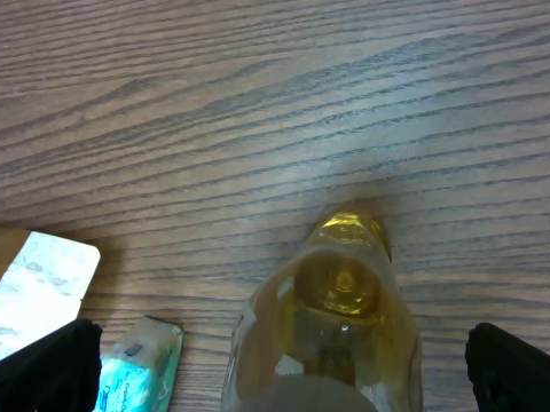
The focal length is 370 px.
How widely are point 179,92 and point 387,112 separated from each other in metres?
0.12

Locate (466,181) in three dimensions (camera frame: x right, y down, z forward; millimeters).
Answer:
(97, -12, 182)

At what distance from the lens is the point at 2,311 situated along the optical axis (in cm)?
19.3

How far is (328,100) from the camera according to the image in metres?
0.20

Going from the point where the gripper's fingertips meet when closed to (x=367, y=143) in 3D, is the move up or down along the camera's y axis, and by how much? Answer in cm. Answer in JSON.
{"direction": "up", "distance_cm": 6.7}

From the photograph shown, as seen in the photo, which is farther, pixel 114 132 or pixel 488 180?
pixel 114 132

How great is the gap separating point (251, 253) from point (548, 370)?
0.16 m

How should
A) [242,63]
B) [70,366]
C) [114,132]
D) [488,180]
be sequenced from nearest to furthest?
1. [70,366]
2. [488,180]
3. [242,63]
4. [114,132]

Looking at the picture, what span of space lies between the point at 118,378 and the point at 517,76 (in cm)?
23.9

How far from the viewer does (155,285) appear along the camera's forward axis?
226 millimetres

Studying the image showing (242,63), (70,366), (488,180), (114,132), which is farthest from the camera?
(114,132)

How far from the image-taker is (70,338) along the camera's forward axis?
0.277ft

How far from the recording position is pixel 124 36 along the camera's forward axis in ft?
0.72

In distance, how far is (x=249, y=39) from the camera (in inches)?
7.99

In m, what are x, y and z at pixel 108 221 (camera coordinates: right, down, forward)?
(-0.101, 0.009, 0.230)

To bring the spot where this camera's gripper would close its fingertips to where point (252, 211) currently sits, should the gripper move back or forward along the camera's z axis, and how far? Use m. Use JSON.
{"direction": "forward", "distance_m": 0.114}

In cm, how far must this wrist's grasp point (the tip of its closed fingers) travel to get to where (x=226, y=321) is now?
13.0

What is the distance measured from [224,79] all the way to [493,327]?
6.97 inches

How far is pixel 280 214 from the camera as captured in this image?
0.21 m

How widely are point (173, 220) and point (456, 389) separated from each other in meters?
0.18

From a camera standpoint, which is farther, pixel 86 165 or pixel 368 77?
pixel 86 165

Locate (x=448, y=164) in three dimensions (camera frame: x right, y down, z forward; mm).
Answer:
(88, -21, 184)

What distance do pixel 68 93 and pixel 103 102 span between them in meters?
0.03

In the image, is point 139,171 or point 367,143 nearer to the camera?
point 367,143

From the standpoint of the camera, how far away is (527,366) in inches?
2.76

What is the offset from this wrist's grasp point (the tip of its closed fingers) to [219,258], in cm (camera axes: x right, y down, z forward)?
(-3.6, -0.4, 12.1)

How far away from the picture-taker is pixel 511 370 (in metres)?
0.07
